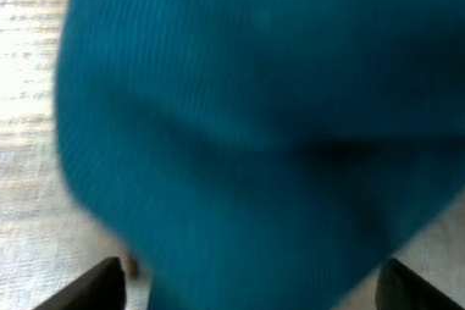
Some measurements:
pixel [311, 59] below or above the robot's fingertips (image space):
above
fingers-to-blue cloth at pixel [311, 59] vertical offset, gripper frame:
5 cm up
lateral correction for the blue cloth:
right
